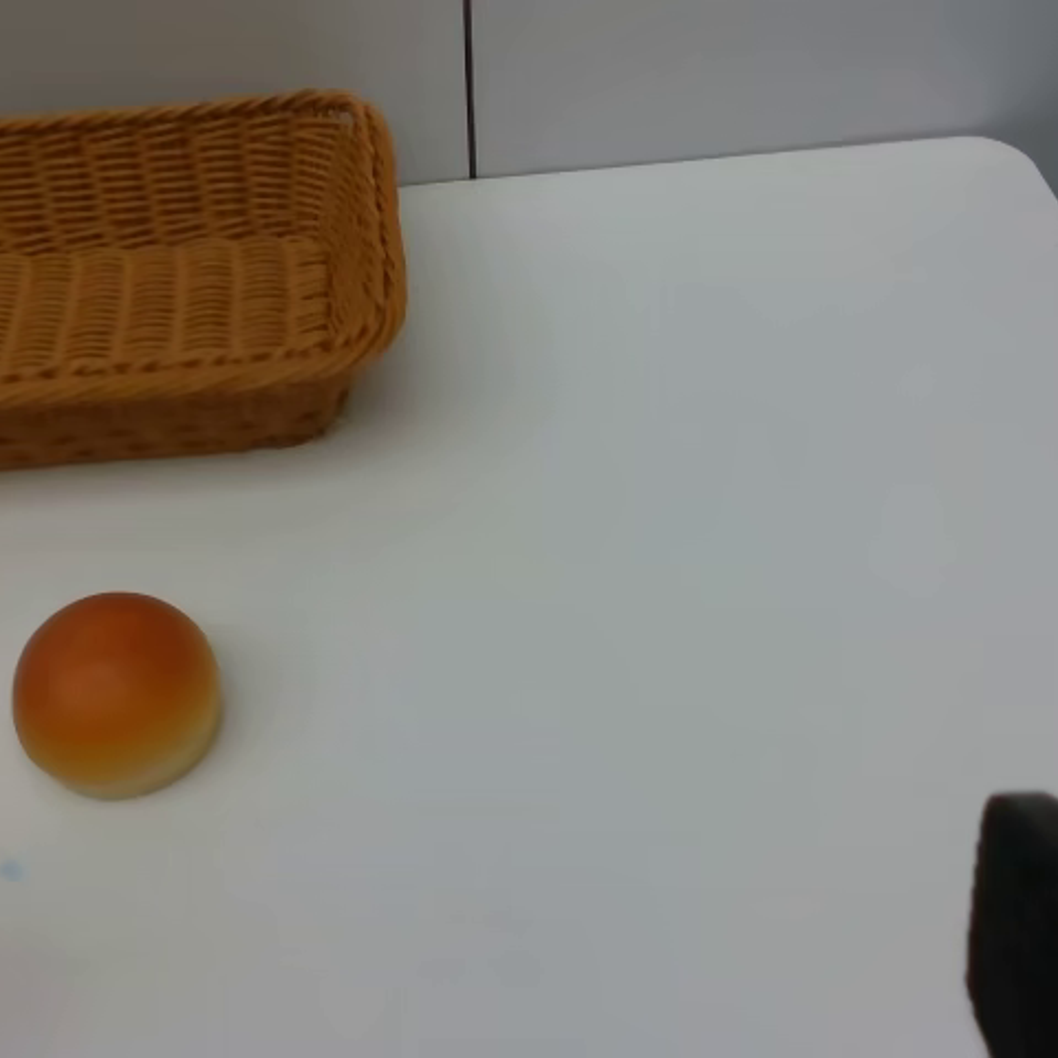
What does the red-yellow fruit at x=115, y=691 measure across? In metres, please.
Around 0.064 metres
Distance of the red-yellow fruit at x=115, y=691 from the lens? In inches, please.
Around 15.9 inches
